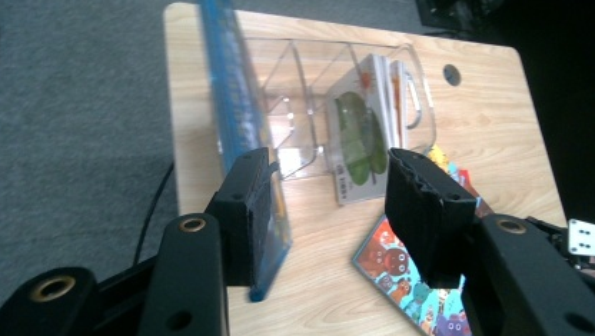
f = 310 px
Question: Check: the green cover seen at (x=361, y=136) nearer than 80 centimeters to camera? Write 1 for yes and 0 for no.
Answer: 1

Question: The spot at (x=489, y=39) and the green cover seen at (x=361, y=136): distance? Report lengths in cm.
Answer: ~170.4 centimeters

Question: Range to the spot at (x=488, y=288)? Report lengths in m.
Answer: ~0.067 meters

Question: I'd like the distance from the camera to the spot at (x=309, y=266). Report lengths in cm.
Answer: ~43.8 centimeters

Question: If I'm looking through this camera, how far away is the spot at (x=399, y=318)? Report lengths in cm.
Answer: ~47.7 centimeters

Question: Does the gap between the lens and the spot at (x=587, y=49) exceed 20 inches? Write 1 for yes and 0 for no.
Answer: 1

